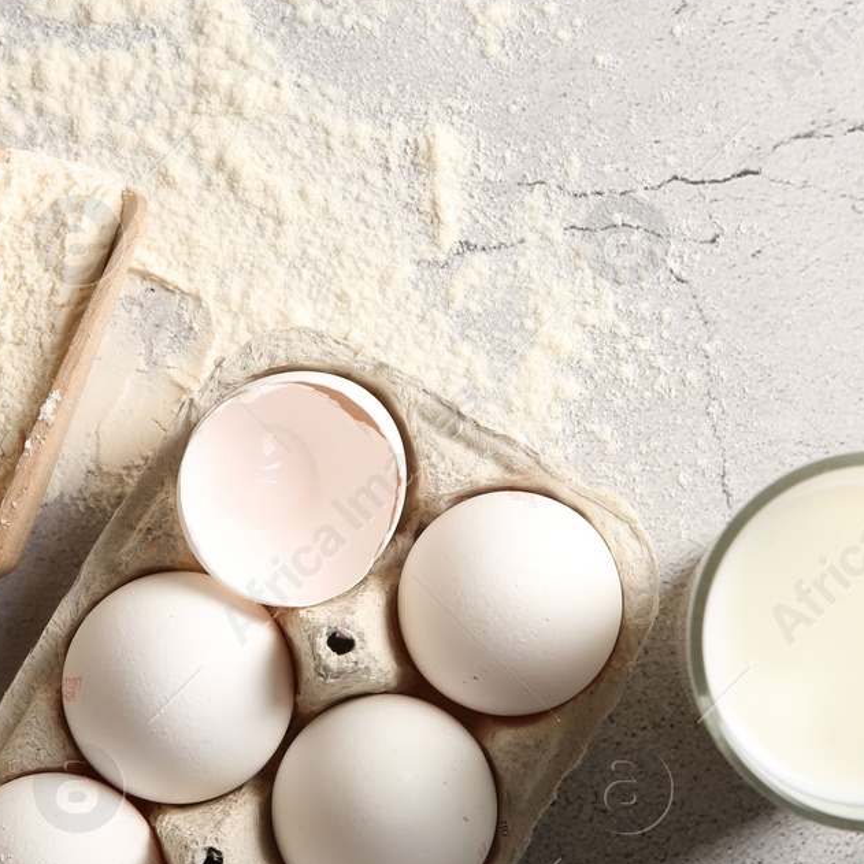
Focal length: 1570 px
### What's the depth to the cracked eggshell @ 293,486? Report lengths in cm. Leave out the unit.
32

### Which is the closer of the two, pixel 468,55 or pixel 781,697?
pixel 781,697

### Please report the distance between the lens and pixel 727,259. Report lengths in cm. Leave out the unit.
37

### What's the z-distance of pixel 423,318 from the camera? Report lengths in cm. Leave out the unit.
37

